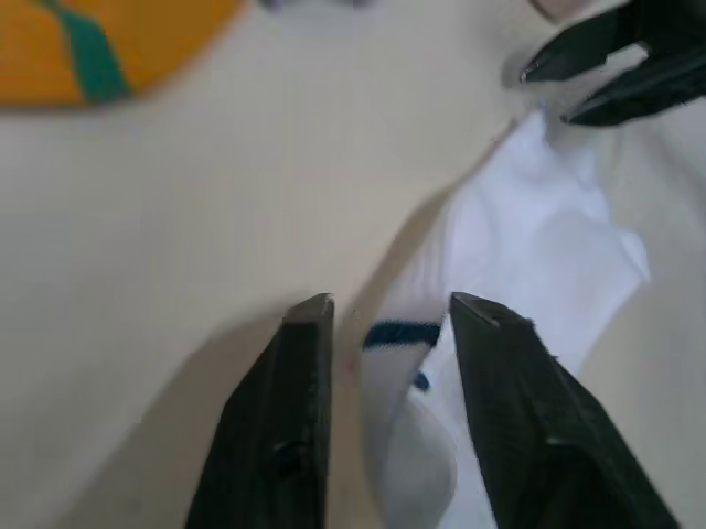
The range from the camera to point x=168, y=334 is 9.7 centimetres.
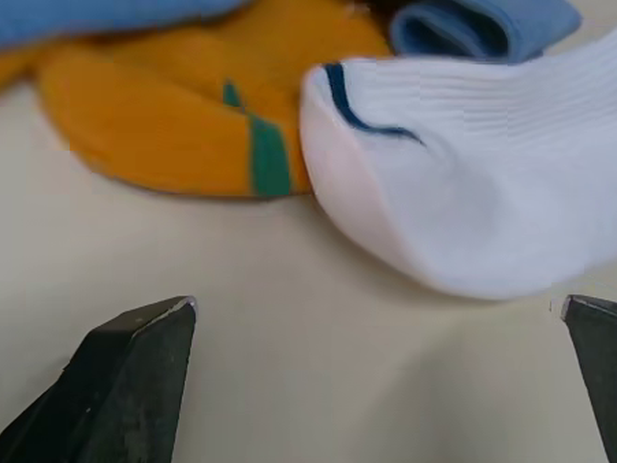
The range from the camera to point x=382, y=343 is 12.4 centimetres.
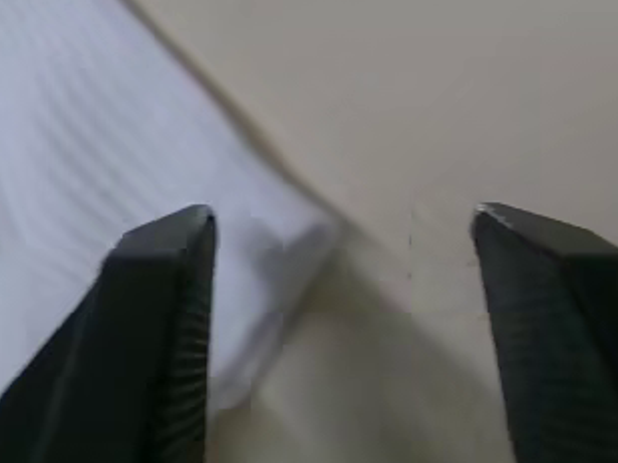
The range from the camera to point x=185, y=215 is 10.0 centimetres.
